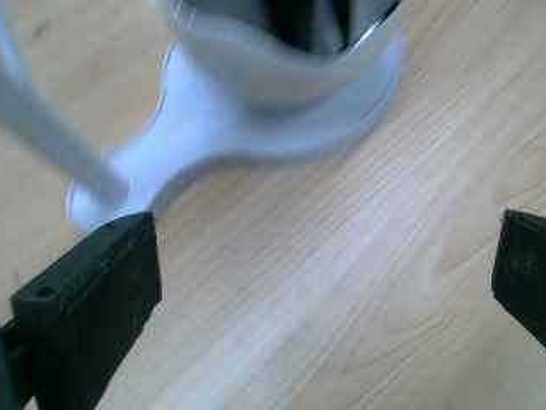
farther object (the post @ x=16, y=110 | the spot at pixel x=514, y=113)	The spot at pixel x=514, y=113
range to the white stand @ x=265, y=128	230 millimetres
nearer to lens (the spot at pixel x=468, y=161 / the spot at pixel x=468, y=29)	The spot at pixel x=468, y=161
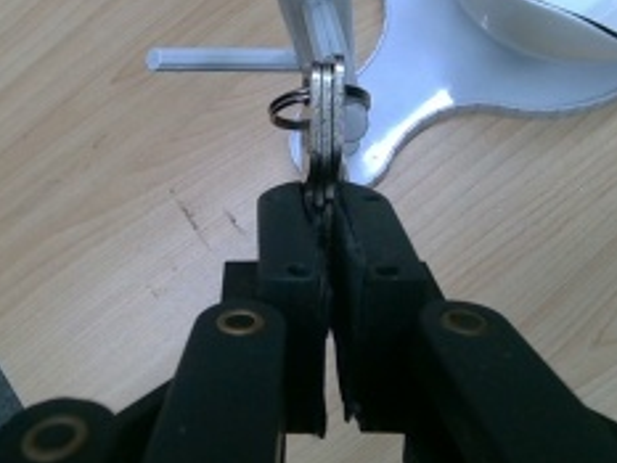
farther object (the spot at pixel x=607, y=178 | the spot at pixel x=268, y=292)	The spot at pixel x=607, y=178
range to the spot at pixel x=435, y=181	320 millimetres
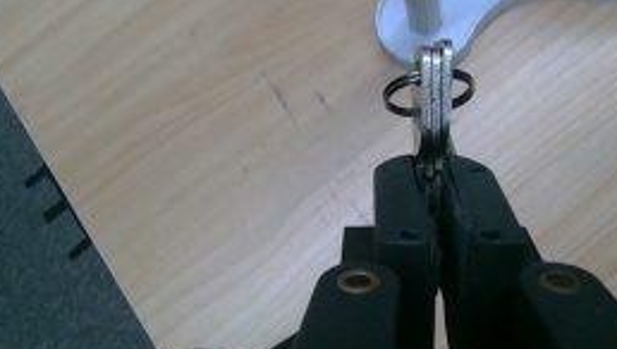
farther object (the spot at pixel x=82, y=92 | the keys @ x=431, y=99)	The spot at pixel x=82, y=92
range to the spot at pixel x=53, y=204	1056 millimetres
